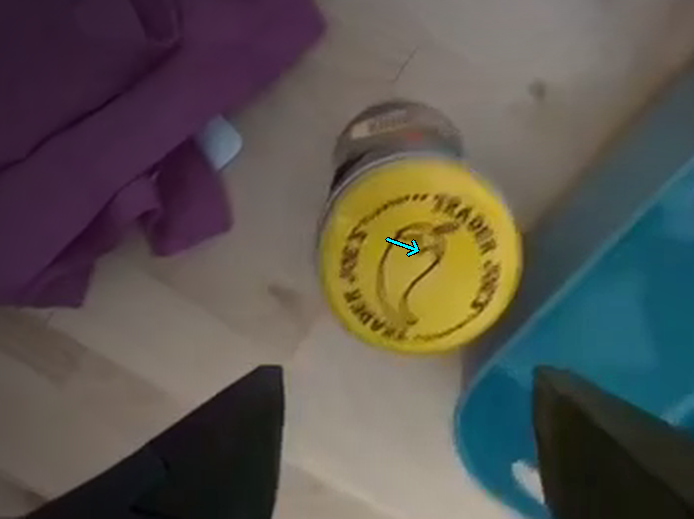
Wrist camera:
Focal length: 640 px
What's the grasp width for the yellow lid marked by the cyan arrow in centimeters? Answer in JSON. {"result_cm": 4.8}
